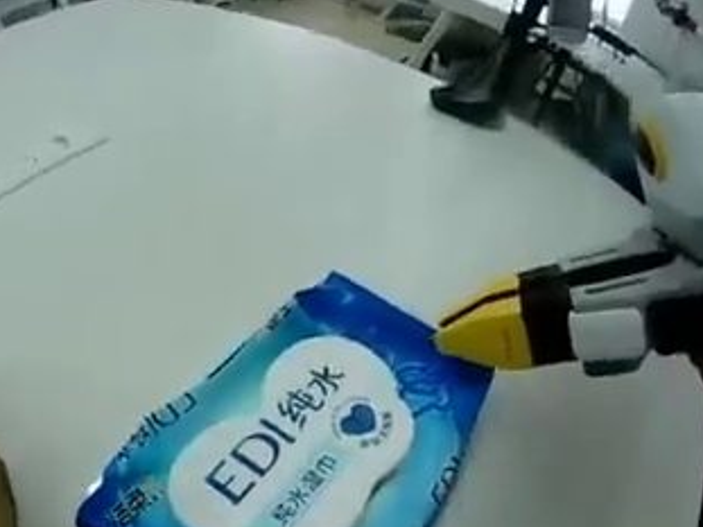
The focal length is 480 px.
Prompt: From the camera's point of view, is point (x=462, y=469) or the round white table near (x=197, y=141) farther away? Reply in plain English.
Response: The round white table near (x=197, y=141).

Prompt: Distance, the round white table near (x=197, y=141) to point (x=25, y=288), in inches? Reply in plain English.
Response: approx 8.1 in

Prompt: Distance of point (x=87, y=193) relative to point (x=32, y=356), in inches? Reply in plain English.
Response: Approximately 6.0 in.

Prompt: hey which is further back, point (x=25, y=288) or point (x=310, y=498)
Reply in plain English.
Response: I think point (x=25, y=288).

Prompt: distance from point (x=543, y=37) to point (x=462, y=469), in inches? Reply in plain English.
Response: Close to 28.7 in.

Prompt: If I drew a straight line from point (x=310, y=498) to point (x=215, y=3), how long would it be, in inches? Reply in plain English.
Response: I'd say 144.5 in.

